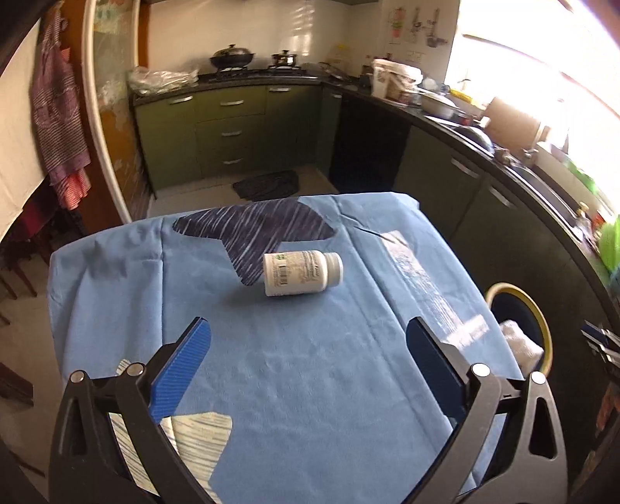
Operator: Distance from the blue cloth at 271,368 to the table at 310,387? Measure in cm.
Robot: 4.3 centimetres
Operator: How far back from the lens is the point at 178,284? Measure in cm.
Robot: 26.1 centimetres
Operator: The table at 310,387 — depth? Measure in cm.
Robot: 20.2 centimetres
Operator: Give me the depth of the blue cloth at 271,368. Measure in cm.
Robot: 21.2 centimetres
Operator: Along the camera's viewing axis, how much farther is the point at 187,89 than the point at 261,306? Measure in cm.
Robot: 81.1 centimetres
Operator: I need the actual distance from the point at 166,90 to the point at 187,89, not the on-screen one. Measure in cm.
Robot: 15.9 centimetres
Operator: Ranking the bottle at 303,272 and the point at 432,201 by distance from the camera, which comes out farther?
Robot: the point at 432,201
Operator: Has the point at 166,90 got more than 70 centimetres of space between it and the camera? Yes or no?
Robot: yes
